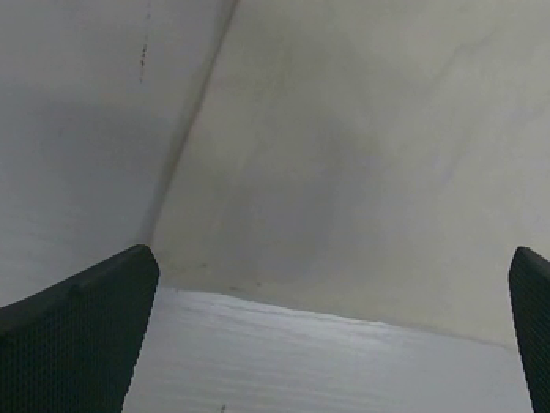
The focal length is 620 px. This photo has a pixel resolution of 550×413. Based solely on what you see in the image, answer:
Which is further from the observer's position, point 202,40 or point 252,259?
point 252,259

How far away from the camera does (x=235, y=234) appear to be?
0.225 meters

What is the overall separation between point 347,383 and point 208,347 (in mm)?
70

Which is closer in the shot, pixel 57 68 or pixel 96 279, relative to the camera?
pixel 96 279

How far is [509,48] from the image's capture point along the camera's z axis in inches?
9.11

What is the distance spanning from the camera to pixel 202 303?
9.15 inches

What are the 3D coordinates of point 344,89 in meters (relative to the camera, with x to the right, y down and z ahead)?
(0.025, -0.041, 0.216)

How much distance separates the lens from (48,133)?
19.1 centimetres

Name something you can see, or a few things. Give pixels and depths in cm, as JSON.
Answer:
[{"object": "cloth", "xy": [511, 87], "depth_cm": 23.9}]

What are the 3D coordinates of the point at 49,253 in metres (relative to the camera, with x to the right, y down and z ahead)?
(-0.070, 0.015, 0.206)

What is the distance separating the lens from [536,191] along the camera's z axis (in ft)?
0.874

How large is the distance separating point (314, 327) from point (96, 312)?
14.6 cm

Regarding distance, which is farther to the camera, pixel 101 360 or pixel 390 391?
pixel 390 391

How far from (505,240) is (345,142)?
100mm

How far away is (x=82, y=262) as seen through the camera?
211mm

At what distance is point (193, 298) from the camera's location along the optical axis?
0.755 feet

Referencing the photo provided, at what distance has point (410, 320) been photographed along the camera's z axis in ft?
0.892

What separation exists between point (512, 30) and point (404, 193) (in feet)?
0.250
